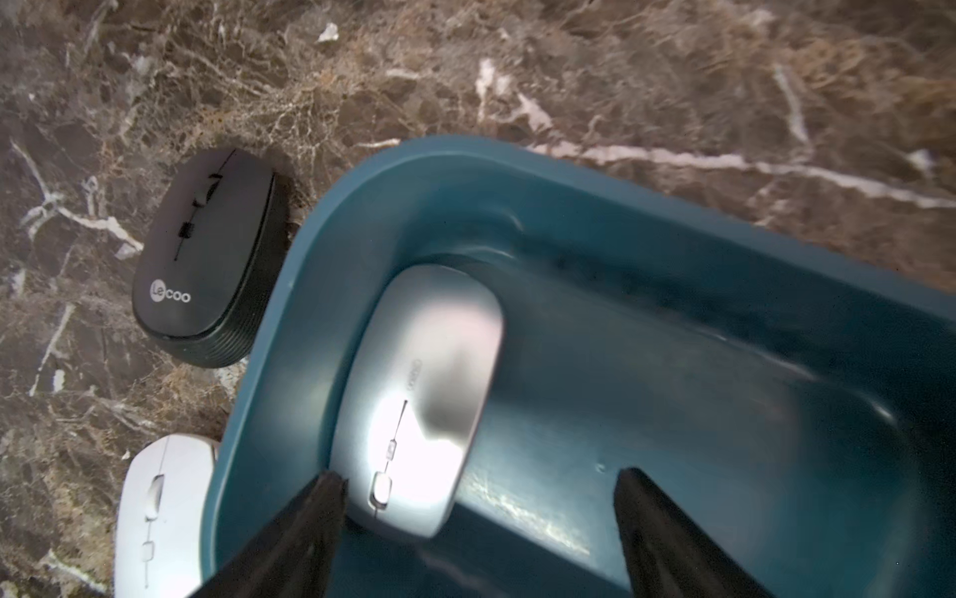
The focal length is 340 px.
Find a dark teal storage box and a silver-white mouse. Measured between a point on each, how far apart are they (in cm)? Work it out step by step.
Dark teal storage box: at (715, 356), depth ≈ 13.9 cm
Silver-white mouse: at (423, 366), depth ≈ 13.3 cm
Offset in the image plane ≈ 12.0 cm
Depth offset = 13.9 − 13.3 = 0.6 cm
Distance = √(offset in the image plane² + depth offset²) = √(12.0² + 0.6²) = 12.0 cm
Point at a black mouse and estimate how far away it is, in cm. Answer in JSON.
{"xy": [214, 250], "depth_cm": 14.8}
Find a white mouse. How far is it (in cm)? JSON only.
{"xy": [171, 470], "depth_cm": 15.5}
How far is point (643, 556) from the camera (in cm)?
8.2
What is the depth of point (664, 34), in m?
0.148
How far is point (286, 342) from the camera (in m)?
0.104
